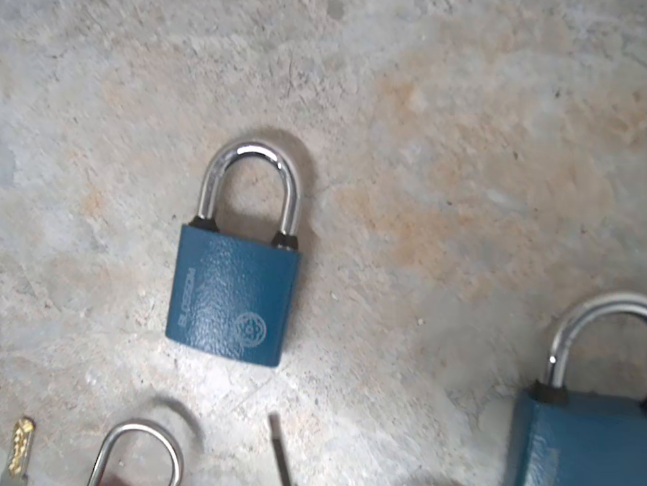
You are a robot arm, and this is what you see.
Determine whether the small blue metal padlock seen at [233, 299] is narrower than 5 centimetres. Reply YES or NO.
YES
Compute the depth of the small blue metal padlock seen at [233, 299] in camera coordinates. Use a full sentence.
The small blue metal padlock seen at [233, 299] has a depth from the camera of 13.5 centimetres.
